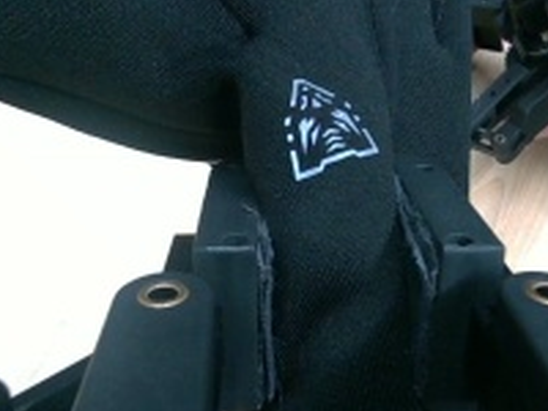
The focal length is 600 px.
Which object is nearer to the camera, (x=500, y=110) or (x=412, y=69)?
(x=412, y=69)

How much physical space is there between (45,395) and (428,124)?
0.302ft

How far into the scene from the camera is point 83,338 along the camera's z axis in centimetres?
26.1

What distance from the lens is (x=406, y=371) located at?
0.295 ft

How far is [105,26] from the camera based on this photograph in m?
0.100

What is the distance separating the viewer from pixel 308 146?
9.4cm

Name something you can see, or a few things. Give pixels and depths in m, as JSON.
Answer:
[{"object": "black glove", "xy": [319, 132], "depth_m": 0.094}]

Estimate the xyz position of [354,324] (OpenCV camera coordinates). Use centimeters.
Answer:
(1.2, 1.8, 9.0)

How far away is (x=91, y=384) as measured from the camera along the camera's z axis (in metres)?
0.061

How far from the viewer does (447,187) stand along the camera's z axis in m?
0.099

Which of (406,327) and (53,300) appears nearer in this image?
(406,327)

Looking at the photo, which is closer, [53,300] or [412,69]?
[412,69]

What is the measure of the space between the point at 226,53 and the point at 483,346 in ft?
0.207

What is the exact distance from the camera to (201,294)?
0.251ft

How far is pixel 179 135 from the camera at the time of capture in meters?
0.112

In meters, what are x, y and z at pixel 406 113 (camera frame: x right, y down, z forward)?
(0.028, -0.019, 0.124)

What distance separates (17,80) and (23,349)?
0.183 metres

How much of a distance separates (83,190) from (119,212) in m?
0.021
